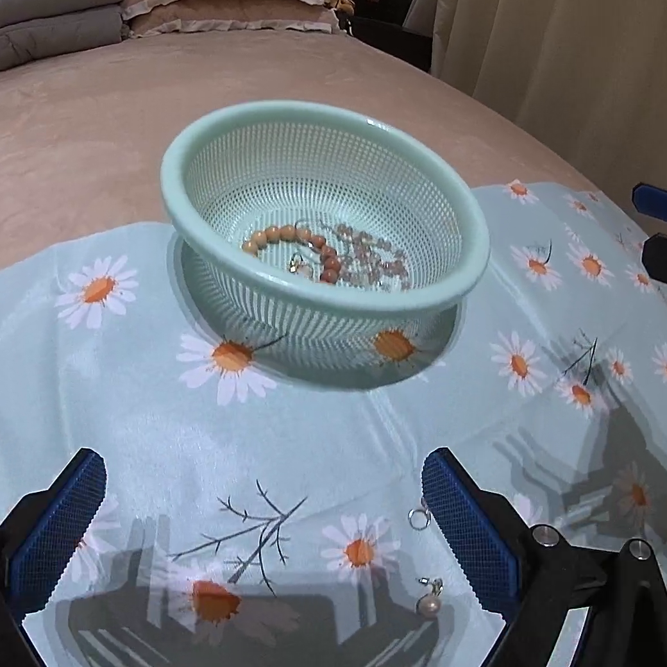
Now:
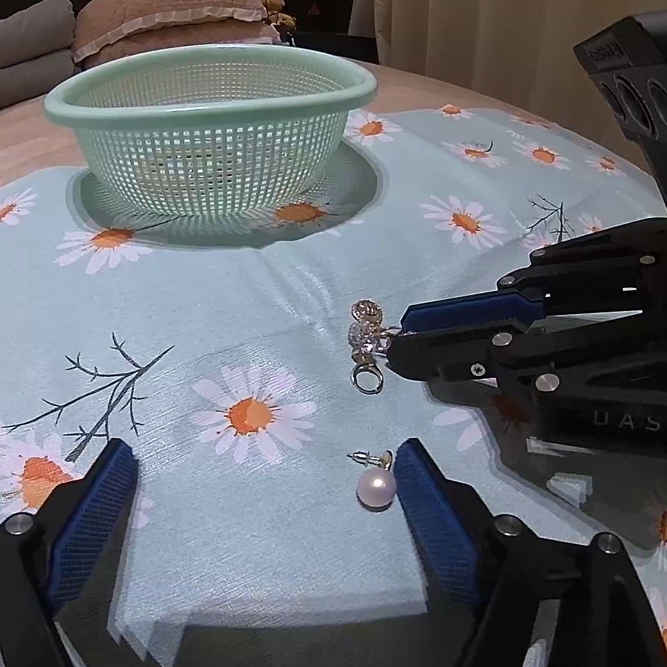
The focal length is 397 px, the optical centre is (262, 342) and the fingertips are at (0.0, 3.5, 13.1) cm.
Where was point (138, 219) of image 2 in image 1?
[250, 326]
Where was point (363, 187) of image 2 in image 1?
[445, 315]
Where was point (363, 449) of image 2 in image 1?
[426, 575]
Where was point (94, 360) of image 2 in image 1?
[243, 503]
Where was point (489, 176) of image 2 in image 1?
[545, 304]
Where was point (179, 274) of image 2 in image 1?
[304, 419]
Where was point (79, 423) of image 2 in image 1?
[236, 554]
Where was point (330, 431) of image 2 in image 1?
[408, 563]
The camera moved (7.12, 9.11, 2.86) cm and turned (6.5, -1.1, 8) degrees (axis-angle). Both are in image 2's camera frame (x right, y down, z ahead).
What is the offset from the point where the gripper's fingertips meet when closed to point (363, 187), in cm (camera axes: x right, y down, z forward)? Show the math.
Same point in image 1: (445, 315)
Lens distortion: significant, but it mostly cancels in the depth
With the camera's turn undone = (445, 315) rotated by (-6.5, 1.1, -8) degrees = (451, 334)
Shift in y = 334 − 187 = 147 px
Pixels from centre = 334 − 342 = -8 px
Depth = (focal length × move down − pixels from centre × move ahead) / shift = (397 × 9.11 − (-8) × 2.86) / 147 = (3616.67 − (-22.88)) / 147 = 3639.55 / 147 = 24.8 cm
Right of the camera ≈ 6.9 cm
Down from the camera ≈ -10.5 cm
From the fingertips = (right, down, depth) − fingertips = (6.9, -10.5, 24.8) − (0.0, 3.5, 13.1) = (6.9, -14.0, 11.7) cm
Between the fingers? no
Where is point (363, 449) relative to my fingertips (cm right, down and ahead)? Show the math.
Same point in image 1: (426, 575)
Lens distortion: too large to triangulate
Estimated depth ≈ 12.0 cm
Right of the camera ≈ 3.2 cm
Down from the camera ≈ 3.4 cm
From the fingertips = (right, down, depth) − fingertips = (3.2, 3.4, 12.0) − (0.0, 3.5, 13.1) = (3.2, -0.1, -1.1) cm
Between the fingers? maybe
